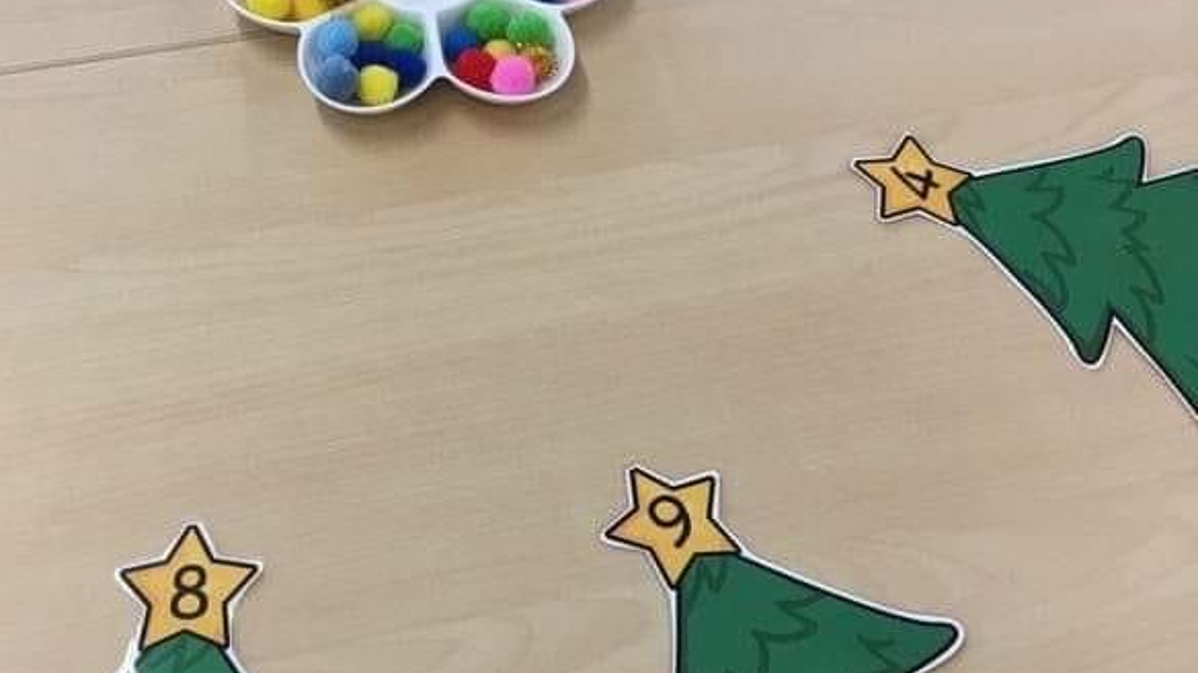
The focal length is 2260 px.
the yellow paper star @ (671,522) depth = 88.9 cm
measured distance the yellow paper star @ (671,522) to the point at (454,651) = 10.1 cm
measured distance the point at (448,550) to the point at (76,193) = 23.4 cm
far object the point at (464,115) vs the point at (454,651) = the point at (464,115)
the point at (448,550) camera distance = 88.3 cm
